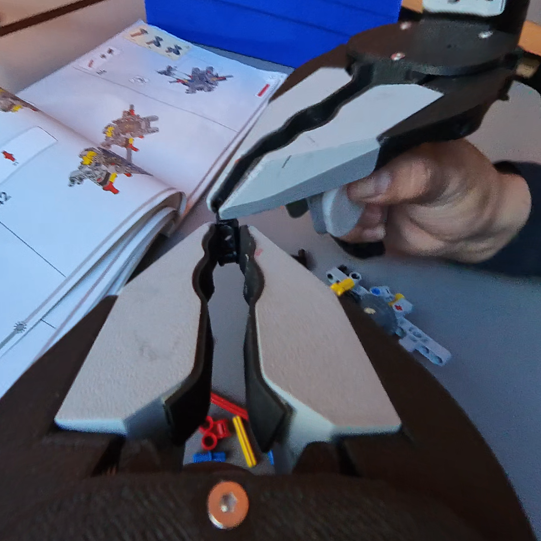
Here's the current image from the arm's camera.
Between the spot at pixel (42, 435) and the spot at pixel (359, 466), how far is it in metres? -> 0.056 metres
Judging by depth only, is the spot at pixel (38, 377) nearer to the viewer than the spot at pixel (112, 33)? Return a boolean. -> True
From the camera, how far is the spot at pixel (247, 195) in metres? -> 0.130 metres
Looking at this photo, is the spot at pixel (155, 295) or the spot at pixel (359, 466) farther from where the picture was taken? -> The spot at pixel (155, 295)
Distance from camera: which is greater, the spot at pixel (42, 435) or the spot at pixel (454, 58)? -> The spot at pixel (454, 58)
What's the 3D distance the spot at pixel (247, 195) to the spot at pixel (454, 58) in metres? -> 0.111 metres
